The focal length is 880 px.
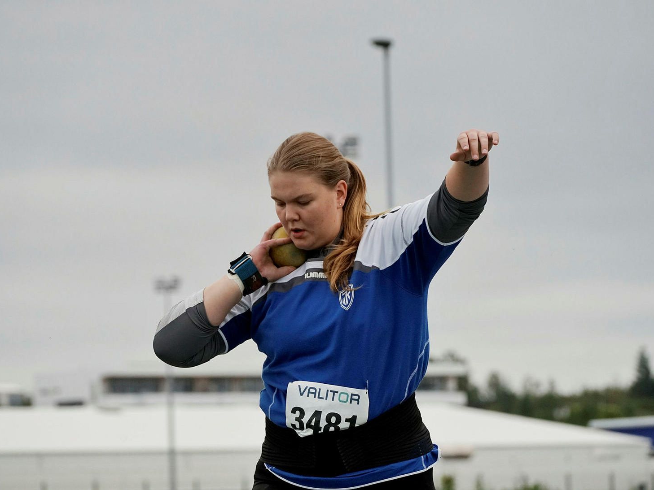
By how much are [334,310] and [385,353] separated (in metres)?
0.23

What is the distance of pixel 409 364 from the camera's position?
10.00 ft

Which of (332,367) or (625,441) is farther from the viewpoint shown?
(625,441)

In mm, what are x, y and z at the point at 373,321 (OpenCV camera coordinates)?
(156, 258, 2983)

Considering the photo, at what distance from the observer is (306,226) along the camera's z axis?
3.14 m

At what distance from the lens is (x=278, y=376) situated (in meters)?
3.11

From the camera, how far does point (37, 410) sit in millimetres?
43629

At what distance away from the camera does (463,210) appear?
2914 mm

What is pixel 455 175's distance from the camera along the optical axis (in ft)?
9.44

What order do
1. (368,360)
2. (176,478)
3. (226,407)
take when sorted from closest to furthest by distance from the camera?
(368,360) < (176,478) < (226,407)

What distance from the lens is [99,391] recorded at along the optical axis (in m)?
57.7

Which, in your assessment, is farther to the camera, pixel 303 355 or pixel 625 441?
pixel 625 441

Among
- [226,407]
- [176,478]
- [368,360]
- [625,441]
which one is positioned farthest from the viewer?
[226,407]

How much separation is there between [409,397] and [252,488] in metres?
0.73

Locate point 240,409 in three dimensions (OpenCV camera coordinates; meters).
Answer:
(-4.33, 8.21, 43.98)

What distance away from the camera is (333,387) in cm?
297

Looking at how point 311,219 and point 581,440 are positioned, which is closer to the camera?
point 311,219

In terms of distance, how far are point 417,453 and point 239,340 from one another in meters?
0.79

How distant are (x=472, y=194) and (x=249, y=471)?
29.4m

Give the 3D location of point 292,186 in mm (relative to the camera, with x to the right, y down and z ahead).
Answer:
(-121, -204, 3081)

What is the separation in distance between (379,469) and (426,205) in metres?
0.93

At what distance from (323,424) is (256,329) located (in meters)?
0.46

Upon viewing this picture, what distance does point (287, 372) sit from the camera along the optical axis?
3069mm
